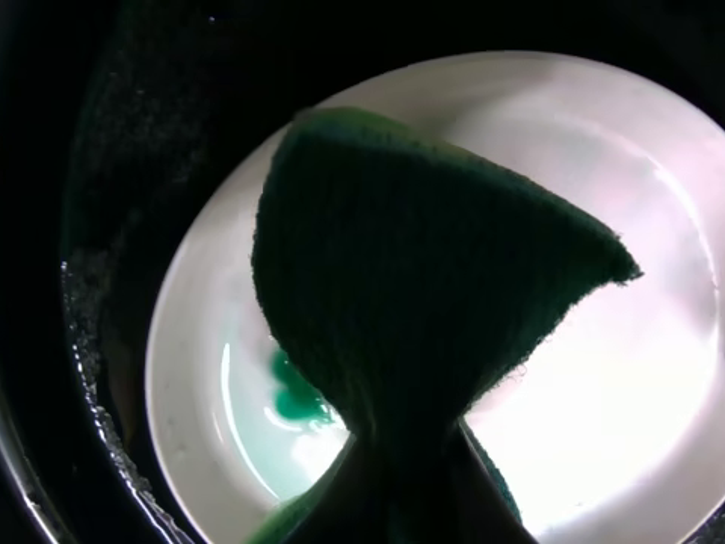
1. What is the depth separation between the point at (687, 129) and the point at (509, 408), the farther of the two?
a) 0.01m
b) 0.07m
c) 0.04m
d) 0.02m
c
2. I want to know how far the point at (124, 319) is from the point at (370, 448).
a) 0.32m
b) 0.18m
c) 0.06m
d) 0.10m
d
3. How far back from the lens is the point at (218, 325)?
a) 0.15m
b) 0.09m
a
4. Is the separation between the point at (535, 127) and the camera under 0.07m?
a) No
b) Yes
a
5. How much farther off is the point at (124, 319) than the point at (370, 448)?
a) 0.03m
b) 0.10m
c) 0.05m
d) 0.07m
d
